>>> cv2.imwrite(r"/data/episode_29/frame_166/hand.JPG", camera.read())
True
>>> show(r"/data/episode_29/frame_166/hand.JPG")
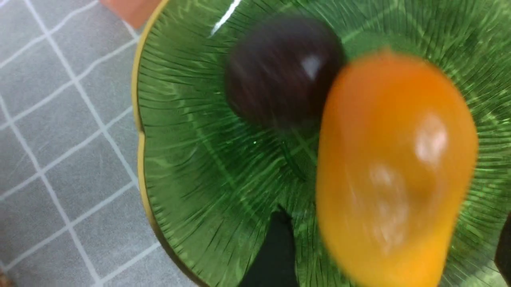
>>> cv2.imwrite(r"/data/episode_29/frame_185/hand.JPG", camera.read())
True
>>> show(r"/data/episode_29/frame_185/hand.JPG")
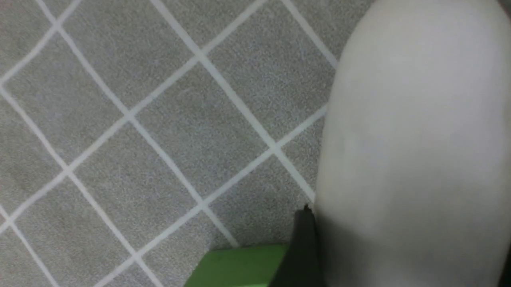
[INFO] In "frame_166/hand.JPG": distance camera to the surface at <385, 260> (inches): 4.8
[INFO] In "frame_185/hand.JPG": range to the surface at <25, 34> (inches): 6.3
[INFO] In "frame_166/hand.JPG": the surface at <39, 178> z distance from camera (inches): 8.8
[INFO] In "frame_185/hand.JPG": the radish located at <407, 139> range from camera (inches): 3.3
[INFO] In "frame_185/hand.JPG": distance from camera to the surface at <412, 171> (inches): 3.3
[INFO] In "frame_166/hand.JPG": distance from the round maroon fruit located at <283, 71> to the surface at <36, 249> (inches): 7.1
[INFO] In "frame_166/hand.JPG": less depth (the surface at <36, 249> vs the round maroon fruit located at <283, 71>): round maroon fruit located at <283, 71>
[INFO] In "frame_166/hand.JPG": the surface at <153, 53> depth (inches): 7.6
